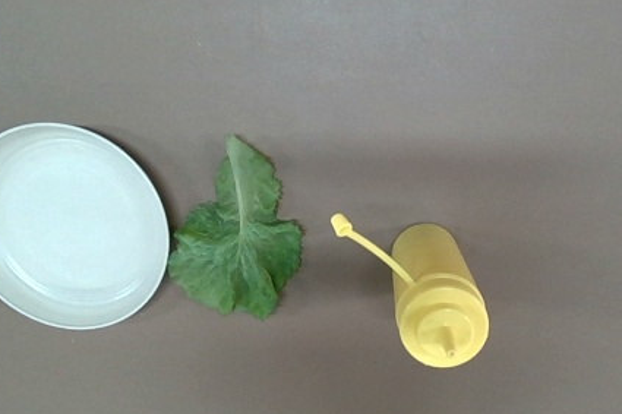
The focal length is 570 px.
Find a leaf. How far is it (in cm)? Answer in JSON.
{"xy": [233, 259], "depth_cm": 52.5}
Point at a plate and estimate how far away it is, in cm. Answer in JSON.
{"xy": [65, 233], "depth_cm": 54.2}
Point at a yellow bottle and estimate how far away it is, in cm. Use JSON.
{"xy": [442, 318], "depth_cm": 37.2}
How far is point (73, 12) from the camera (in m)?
0.487
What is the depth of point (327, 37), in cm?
48.7
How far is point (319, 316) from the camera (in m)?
0.565
